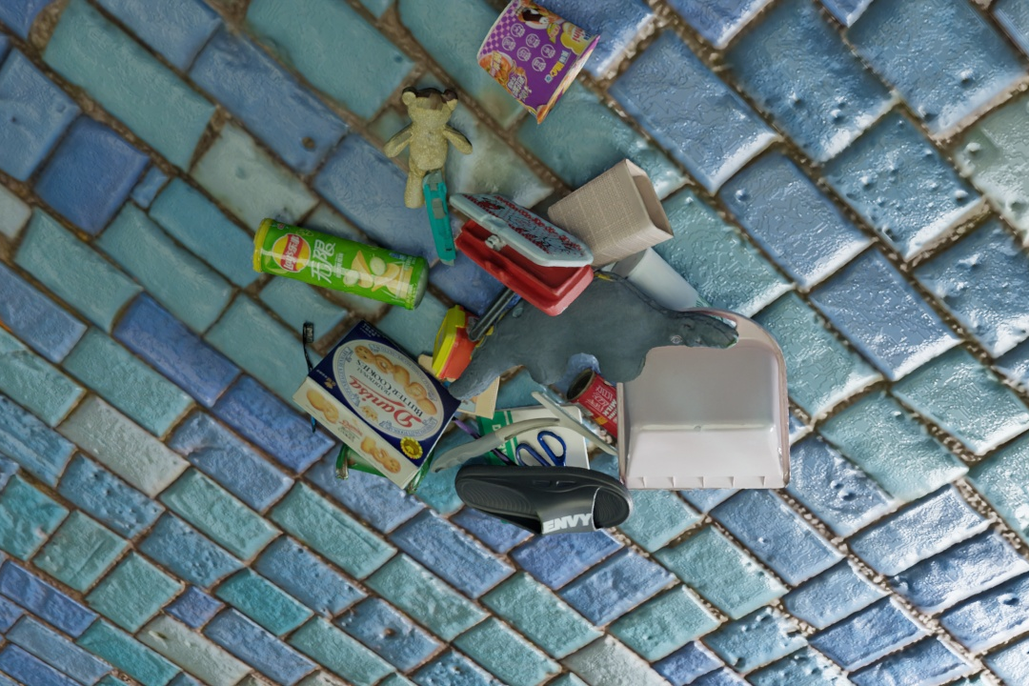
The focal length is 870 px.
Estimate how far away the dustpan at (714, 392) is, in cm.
111.8
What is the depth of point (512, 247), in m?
0.95
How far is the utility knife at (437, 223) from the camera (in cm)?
107.6
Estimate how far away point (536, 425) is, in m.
1.17
